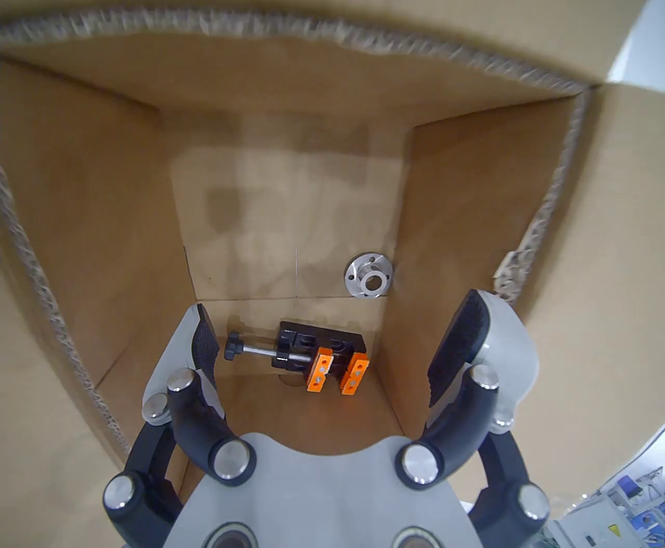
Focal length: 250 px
From the camera, how far is the metal flange near <367, 281> in centimetres? Number only. Answer: 26.6
does the surface at <147, 477> sit closer to the lens than the small black vise near <311, 357> does
Answer yes or no. Answer: yes
Quick one: depth of the surface at <145, 484> in centimetres? Number only. Answer: 6.0
Which is more close to camera, the surface at <575, 218> or the surface at <383, 306>? Answer: surface at <575, 218>
Could you estimate how far the surface at <217, 307> is from the camera in centimetres? Number only. Answer: 26.1
How far does the surface at <372, 351> lie from the point of view of this shot in centimetres? Number only. Answer: 31.1
So how far away from us is the surface at <594, 246> in this picture in centimetres? Number only. Answer: 11.0
Estimate, in the real 3D scene, the distance from the surface at <594, 246> to the small black vise near <311, 357>. In centimetres, please. Number only. Answer: 23.9
